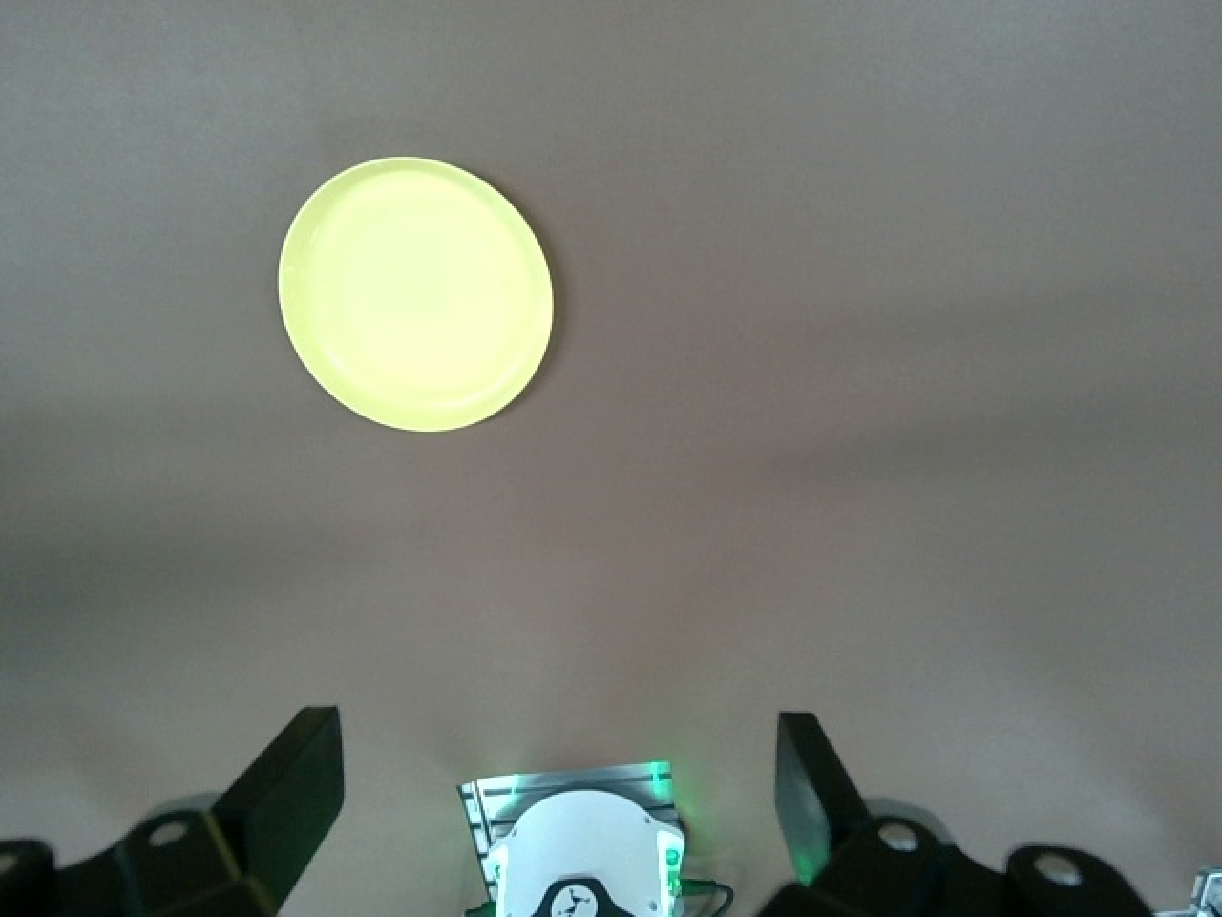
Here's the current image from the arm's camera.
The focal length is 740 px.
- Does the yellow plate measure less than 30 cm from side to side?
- yes
